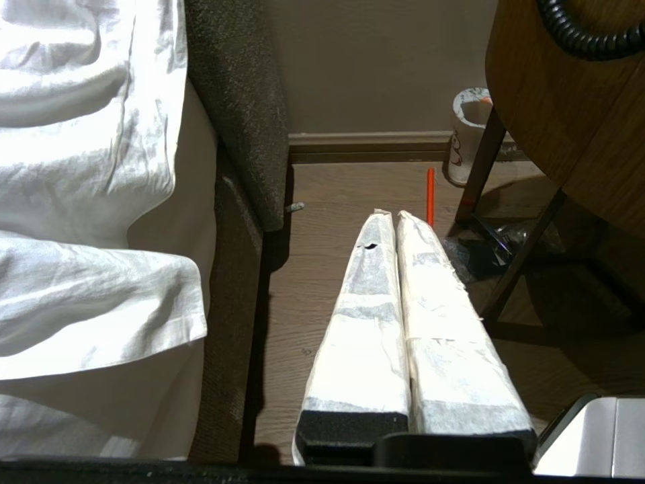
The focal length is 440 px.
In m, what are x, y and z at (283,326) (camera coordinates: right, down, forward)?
(-0.069, 0.149, 0.778)

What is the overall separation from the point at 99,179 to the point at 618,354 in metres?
0.81

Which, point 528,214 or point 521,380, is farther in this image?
point 528,214

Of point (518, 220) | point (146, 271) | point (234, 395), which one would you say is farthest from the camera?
point (518, 220)

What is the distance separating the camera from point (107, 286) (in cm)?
22.8

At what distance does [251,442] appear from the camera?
68.5 centimetres

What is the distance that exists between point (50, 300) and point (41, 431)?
0.08m

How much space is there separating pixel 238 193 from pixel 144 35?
294 millimetres

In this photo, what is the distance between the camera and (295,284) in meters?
0.82

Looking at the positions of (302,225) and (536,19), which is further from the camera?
(302,225)

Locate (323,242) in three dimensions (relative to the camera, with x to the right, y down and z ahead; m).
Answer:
(0.003, 0.001, 0.860)

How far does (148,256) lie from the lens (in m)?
0.25

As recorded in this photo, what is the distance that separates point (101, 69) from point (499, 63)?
1.032 ft

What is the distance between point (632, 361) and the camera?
0.69m

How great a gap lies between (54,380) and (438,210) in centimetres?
75.3

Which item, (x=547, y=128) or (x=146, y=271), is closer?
(x=146, y=271)

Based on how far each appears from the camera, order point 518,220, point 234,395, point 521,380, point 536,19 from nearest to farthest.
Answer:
1. point 536,19
2. point 234,395
3. point 521,380
4. point 518,220

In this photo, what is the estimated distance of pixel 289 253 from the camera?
2.803 feet

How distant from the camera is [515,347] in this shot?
2.385 feet

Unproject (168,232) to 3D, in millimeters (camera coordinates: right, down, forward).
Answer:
(-128, -8, 374)

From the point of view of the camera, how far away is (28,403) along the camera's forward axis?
226 mm

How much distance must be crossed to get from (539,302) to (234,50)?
649 mm

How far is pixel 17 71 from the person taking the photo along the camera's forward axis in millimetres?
238
